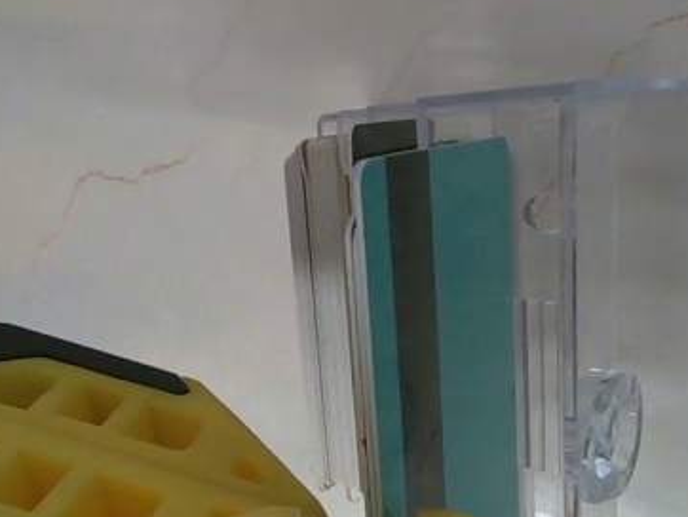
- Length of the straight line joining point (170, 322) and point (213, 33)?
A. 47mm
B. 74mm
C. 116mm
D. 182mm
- C.
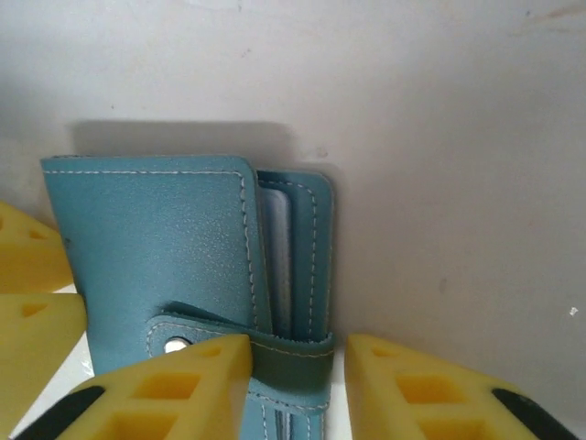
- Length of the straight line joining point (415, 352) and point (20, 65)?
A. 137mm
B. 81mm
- A.
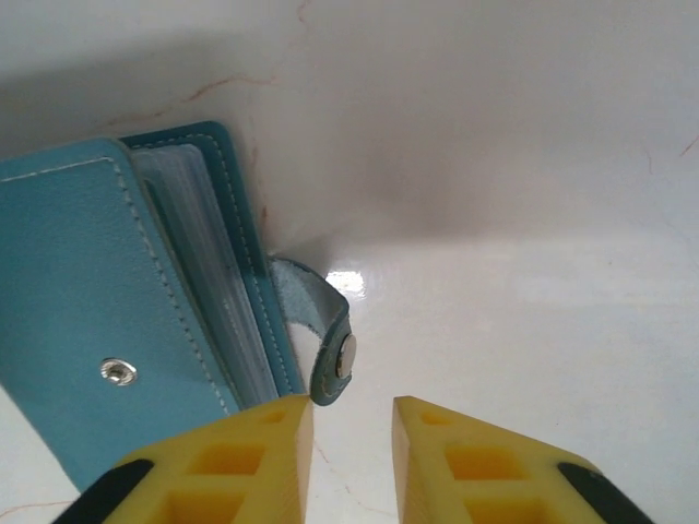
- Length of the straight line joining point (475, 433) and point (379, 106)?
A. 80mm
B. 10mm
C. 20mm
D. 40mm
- A.
